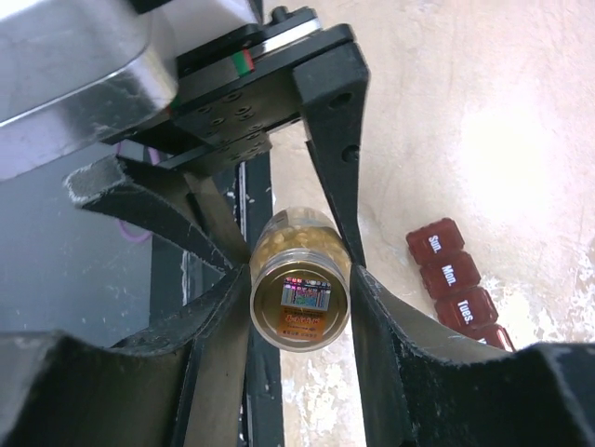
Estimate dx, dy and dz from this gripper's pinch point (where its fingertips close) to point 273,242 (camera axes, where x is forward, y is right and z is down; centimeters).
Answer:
(1.9, -1.3, -1.2)

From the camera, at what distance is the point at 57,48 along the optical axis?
0.053m

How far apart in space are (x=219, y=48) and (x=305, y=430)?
31.3cm

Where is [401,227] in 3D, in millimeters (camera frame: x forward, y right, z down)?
(321, 84, -1)

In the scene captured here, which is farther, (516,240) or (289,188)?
(289,188)

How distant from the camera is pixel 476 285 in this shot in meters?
0.270

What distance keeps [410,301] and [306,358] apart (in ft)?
0.350

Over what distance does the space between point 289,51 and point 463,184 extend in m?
0.247

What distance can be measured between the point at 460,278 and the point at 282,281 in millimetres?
184

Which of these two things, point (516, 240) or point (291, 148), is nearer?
point (516, 240)

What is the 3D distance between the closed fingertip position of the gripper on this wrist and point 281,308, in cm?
1.7

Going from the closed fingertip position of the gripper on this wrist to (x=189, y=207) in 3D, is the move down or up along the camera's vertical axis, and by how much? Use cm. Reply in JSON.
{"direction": "up", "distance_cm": 2.7}

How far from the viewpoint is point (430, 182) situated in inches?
12.55

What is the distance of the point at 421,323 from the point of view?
8.6cm

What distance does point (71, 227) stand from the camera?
47.0 cm

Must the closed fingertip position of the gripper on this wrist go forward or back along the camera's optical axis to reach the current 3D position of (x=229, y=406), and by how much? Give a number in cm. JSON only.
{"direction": "back", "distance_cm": 5.2}

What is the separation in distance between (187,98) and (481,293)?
9.57 inches

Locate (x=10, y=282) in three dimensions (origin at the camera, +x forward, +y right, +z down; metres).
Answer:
(0.494, -0.403, 0.073)

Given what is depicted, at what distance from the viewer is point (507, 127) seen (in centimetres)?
30.4

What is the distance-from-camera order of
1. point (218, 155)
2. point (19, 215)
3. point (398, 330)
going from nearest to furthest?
1. point (398, 330)
2. point (218, 155)
3. point (19, 215)

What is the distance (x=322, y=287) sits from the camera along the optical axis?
0.461ft

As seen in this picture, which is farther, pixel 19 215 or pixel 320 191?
pixel 19 215

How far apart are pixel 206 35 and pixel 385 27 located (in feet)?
1.054

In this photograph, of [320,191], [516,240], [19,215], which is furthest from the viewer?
[19,215]

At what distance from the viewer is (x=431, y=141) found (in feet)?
1.068

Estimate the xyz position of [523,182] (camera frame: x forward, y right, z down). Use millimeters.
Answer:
(291, 176, -37)

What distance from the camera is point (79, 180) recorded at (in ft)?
0.360
